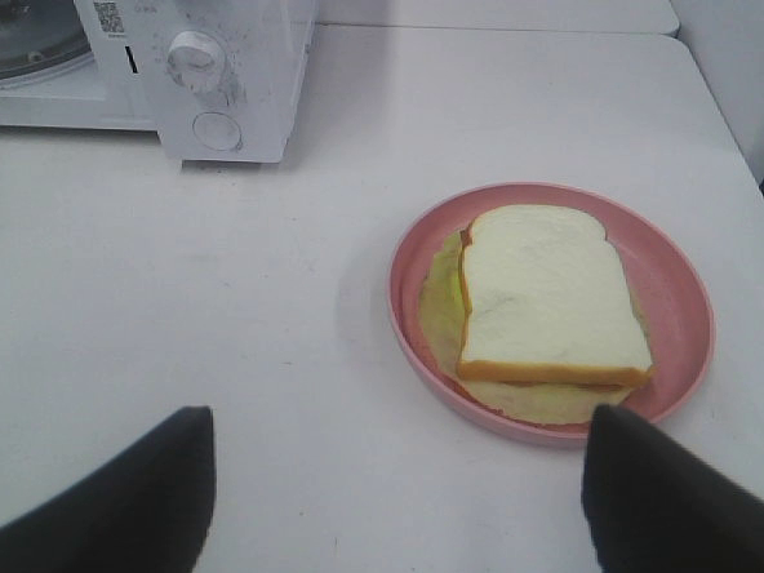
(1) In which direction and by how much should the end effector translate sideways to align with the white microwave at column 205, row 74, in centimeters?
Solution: It comes to 12.5cm left.
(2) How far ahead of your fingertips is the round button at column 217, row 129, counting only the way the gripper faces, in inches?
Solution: 15.9in ahead.
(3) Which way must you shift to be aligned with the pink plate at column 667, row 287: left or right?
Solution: Easy: right.
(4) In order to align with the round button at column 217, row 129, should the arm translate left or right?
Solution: Looks like left.
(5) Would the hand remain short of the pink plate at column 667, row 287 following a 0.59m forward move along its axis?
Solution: no
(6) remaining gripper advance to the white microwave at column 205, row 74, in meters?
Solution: Estimated 0.361m.
